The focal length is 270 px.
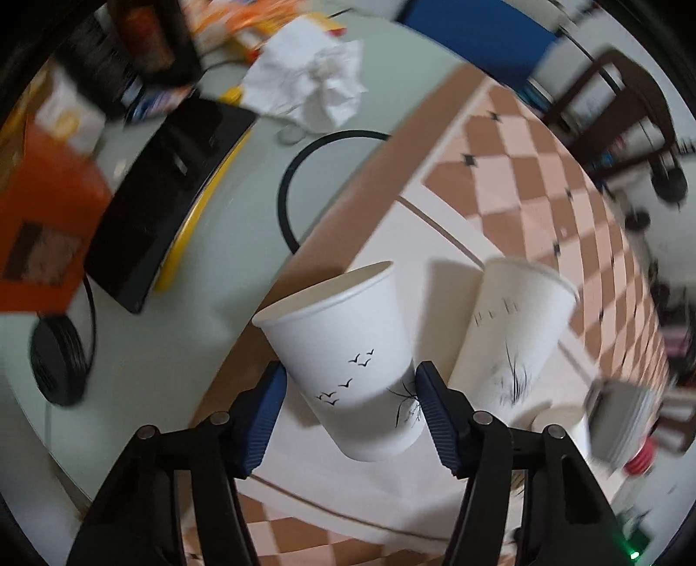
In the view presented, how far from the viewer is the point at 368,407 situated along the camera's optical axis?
105 mm

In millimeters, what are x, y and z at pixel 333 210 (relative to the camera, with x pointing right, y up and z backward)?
(-12, 59, -177)

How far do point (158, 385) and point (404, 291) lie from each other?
195 mm

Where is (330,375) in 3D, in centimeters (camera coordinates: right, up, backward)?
(-0.7, -3.0, -9.9)

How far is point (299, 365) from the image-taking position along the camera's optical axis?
3.99 inches

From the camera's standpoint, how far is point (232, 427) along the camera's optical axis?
71mm

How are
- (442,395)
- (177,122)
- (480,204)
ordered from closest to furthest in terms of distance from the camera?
1. (442,395)
2. (177,122)
3. (480,204)

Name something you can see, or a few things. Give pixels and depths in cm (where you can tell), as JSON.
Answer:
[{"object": "orange box", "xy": [39, 209]}, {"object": "black tablet", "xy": [165, 197], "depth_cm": 13.7}]

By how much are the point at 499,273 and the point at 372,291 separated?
0.11 metres

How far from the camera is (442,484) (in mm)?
184

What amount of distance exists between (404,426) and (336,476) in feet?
0.34

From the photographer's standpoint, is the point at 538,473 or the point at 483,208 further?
the point at 483,208

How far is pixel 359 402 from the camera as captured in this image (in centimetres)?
10.4

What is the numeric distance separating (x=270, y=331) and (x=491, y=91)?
0.34 metres

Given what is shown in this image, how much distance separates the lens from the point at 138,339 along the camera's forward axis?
15.3 cm

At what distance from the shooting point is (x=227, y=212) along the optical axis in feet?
0.55

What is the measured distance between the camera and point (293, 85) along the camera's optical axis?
0.17 metres

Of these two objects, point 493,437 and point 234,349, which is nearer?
point 493,437
